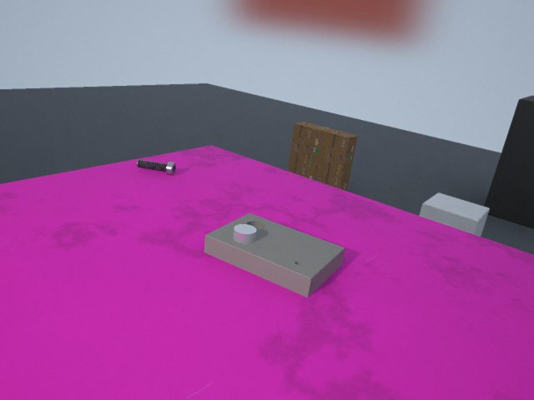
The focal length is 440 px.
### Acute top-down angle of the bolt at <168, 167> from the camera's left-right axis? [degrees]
8

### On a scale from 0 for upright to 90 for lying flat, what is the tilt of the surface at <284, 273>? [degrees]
1

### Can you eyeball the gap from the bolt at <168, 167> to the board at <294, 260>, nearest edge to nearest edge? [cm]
15.0

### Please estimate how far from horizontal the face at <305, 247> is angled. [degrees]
0

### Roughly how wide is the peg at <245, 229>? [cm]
1.8

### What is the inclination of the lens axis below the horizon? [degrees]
21

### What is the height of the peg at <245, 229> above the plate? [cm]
0.9

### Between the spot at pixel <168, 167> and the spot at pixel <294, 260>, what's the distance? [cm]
23.9

